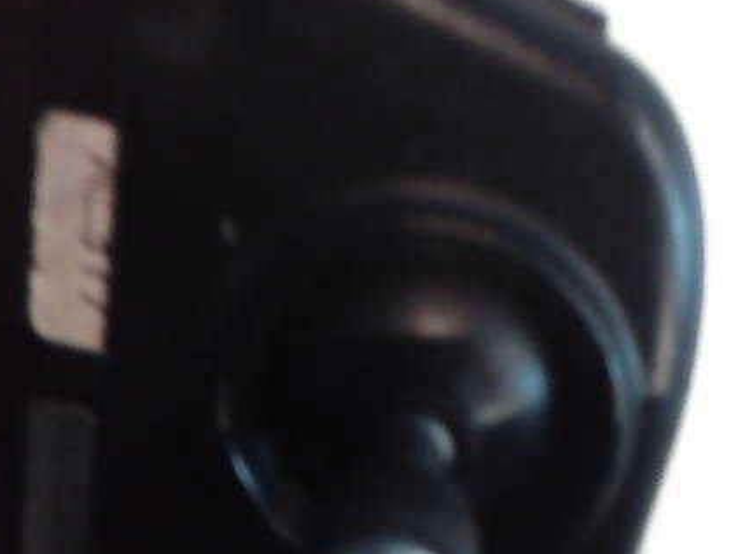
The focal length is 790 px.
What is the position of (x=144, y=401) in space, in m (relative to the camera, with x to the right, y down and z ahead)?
(-0.018, 0.010, 0.067)

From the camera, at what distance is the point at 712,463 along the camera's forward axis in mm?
102

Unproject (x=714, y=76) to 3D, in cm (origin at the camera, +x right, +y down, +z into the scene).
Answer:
(3.8, -2.2, 8.7)

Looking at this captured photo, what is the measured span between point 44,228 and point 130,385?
0.049 ft

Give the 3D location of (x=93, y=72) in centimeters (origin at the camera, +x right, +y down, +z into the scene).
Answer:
(-2.1, -1.6, 6.4)

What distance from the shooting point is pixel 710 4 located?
0.085m

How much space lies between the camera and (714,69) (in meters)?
0.086

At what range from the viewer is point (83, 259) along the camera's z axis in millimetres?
69

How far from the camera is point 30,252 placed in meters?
0.070

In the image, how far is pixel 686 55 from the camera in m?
0.086

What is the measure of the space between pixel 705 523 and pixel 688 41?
0.208 feet

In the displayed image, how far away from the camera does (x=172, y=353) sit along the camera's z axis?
66mm

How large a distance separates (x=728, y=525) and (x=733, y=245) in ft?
0.132

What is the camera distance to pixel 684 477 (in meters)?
0.103

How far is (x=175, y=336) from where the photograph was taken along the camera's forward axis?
2.60 inches
